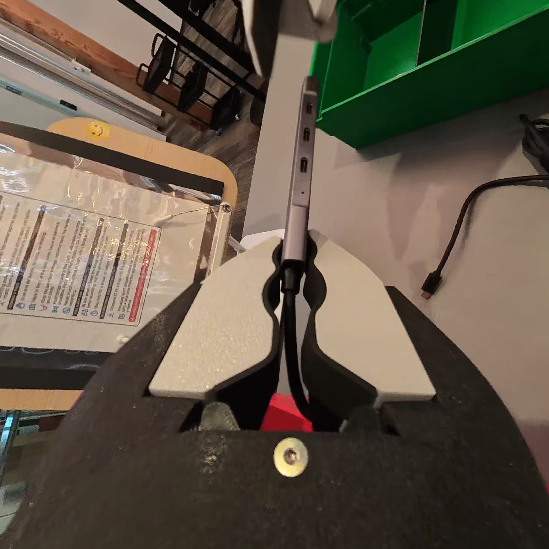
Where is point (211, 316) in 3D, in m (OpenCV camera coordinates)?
(-0.018, 0.011, 0.085)

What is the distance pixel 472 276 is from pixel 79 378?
435 millimetres

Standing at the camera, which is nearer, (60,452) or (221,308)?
(60,452)

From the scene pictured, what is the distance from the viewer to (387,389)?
6.4 centimetres

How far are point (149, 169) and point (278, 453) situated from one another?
0.406 meters

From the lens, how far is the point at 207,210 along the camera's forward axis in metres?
0.400

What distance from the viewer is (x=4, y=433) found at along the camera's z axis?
2.713 m

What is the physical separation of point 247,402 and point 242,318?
2.2cm

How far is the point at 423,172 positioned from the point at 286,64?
48.5 cm

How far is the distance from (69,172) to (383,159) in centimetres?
39.3

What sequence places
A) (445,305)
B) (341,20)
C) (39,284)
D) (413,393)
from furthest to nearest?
(341,20), (39,284), (445,305), (413,393)

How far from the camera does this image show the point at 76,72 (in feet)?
11.864

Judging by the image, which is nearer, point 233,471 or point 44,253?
point 233,471

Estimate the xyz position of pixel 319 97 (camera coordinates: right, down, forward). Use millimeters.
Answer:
(65, -248, 379)

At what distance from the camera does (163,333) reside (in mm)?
81

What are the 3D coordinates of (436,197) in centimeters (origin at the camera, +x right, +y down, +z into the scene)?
(18.7, -8.9, 30.9)

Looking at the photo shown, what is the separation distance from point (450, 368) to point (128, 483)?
6.9cm

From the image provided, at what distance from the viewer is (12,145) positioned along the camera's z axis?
330mm

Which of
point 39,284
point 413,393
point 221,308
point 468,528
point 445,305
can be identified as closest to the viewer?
point 468,528

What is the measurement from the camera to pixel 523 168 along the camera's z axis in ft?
0.817

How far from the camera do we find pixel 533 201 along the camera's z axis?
0.239 meters

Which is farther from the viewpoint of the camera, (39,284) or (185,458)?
(39,284)

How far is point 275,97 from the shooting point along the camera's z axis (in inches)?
24.57
